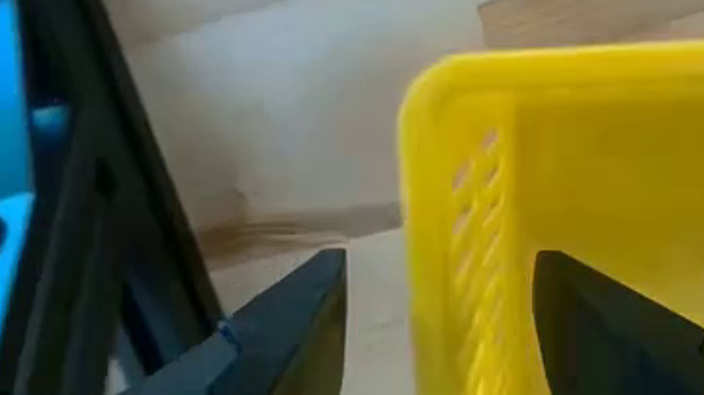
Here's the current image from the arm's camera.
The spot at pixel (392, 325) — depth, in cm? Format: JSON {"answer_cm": 16.9}
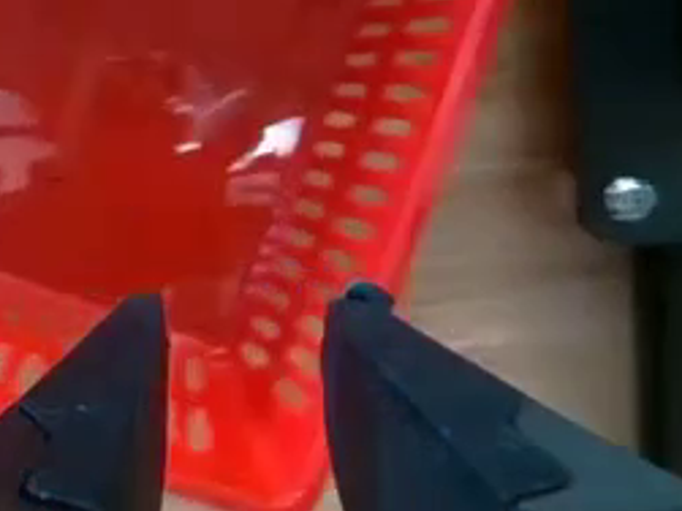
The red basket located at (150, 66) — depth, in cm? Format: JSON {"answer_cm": 20.0}
